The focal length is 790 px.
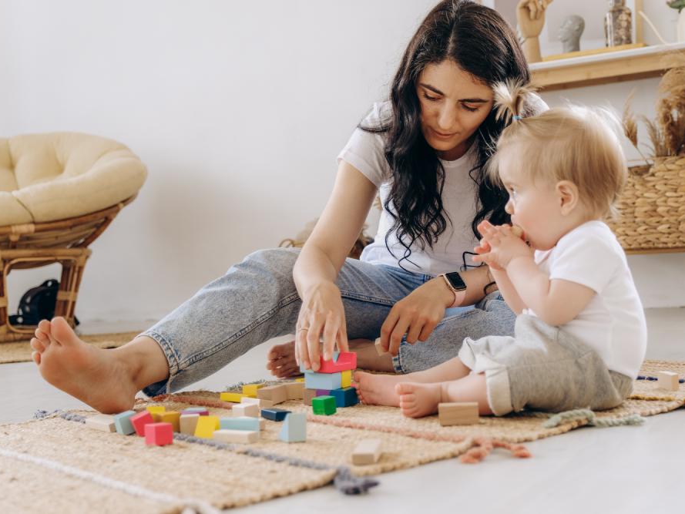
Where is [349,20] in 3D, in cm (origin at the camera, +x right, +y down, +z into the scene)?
(3, -90, 300)

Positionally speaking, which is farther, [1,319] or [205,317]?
[1,319]

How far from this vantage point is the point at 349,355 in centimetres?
113

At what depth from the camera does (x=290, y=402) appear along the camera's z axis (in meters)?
1.21

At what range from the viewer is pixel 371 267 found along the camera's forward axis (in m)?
1.47

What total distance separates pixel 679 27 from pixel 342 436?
2.09 meters

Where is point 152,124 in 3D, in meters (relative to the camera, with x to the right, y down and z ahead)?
(-0.80, -0.56, 3.35)

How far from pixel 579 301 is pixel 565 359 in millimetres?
75

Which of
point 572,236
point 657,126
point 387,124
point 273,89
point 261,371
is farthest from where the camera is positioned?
point 273,89

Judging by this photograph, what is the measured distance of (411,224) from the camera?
145cm

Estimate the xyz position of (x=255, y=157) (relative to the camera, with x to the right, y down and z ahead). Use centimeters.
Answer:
(-35, -40, 319)

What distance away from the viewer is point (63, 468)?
815 mm

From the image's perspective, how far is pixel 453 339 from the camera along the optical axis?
4.44 feet

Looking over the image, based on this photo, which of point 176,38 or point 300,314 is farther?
point 176,38

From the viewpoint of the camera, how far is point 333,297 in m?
1.12

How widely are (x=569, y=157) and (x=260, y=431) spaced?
1.73ft

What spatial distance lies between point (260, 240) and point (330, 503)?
2.51 m

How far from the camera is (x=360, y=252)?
2581mm

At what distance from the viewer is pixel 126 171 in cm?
273

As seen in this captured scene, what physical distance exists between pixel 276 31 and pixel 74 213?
1113 mm

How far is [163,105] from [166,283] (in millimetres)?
752

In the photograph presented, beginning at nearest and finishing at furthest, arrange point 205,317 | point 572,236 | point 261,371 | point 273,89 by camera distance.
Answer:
point 572,236 → point 205,317 → point 261,371 → point 273,89
